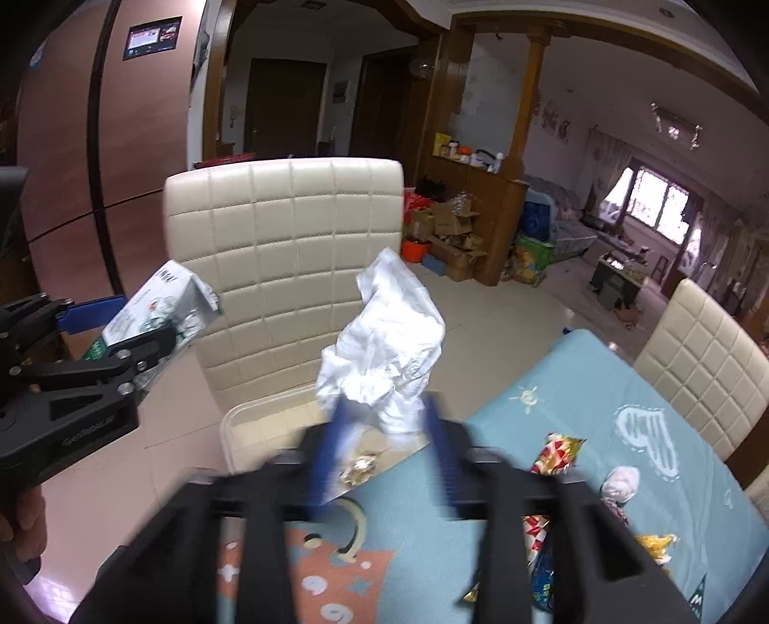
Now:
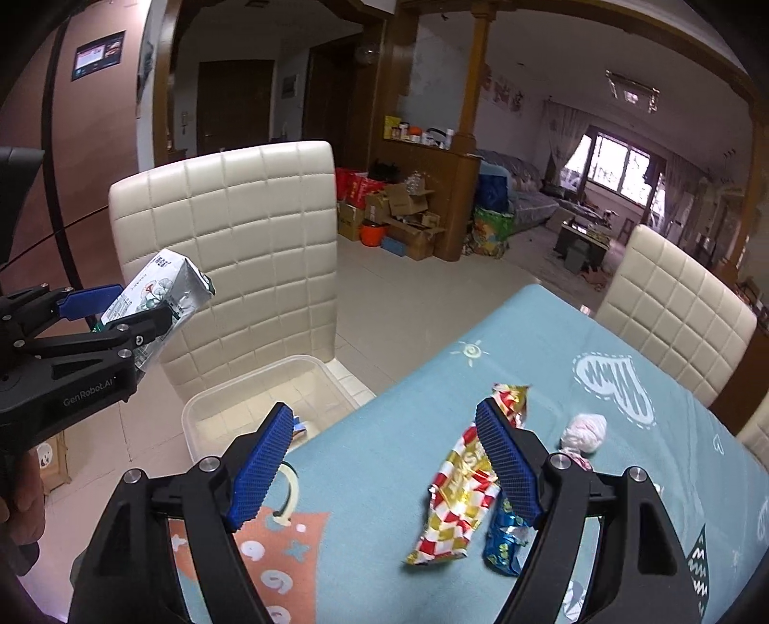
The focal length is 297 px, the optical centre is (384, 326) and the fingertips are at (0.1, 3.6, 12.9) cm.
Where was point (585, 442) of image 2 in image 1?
[621, 494]
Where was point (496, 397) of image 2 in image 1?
[550, 446]
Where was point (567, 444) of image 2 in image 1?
[607, 494]
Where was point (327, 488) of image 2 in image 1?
[392, 528]
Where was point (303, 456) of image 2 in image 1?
[370, 495]
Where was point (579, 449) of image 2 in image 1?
[616, 499]
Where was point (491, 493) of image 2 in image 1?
[540, 538]
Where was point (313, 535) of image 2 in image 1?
[377, 572]
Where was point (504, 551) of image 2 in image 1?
[546, 590]
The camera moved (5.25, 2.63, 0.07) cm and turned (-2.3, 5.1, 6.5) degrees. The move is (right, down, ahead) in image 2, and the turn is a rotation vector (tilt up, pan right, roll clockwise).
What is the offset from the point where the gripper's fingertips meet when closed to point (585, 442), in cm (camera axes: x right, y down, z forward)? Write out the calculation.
In image 1: (621, 494)
Lens distortion: too large to triangulate
Depth by eye ≈ 22.7 cm
Right of the camera ≈ 20.0 cm
Down from the camera ≈ 11.6 cm
Offset = (right, down, depth) − fingertips = (20.0, 11.6, 22.7) − (0.1, 3.6, 12.9) = (19.9, 8.0, 9.8) cm
Between the fingers? no
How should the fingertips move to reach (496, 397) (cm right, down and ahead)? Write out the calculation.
In image 1: (550, 446)
Lens distortion: too large to triangulate
Depth by eye ≈ 28.1 cm
Right of the camera ≈ 11.4 cm
Down from the camera ≈ 7.2 cm
Offset = (right, down, depth) − fingertips = (11.4, 7.2, 28.1) − (0.1, 3.6, 12.9) = (11.3, 3.6, 15.2) cm
Between the fingers? no
